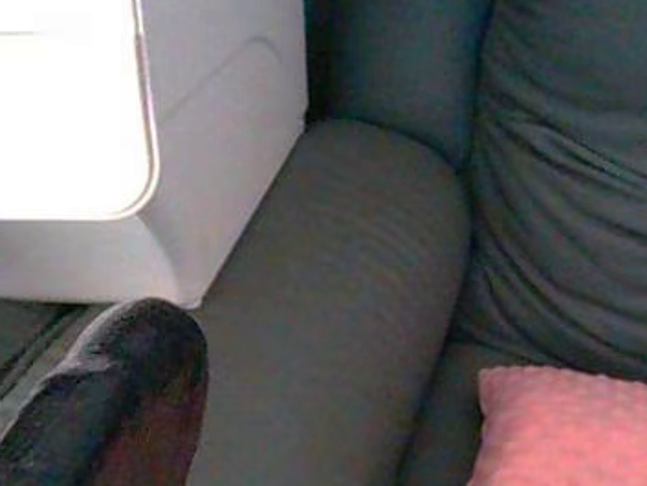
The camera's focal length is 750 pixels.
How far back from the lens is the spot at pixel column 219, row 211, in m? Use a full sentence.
In this image, the depth of the spot at pixel column 219, row 211 is roughly 0.470 metres.
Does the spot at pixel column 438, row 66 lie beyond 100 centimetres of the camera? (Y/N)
N.
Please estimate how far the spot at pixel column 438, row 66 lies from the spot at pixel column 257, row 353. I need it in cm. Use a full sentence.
The actual distance between the spot at pixel column 438, row 66 and the spot at pixel column 257, row 353 is close to 34.4 centimetres.
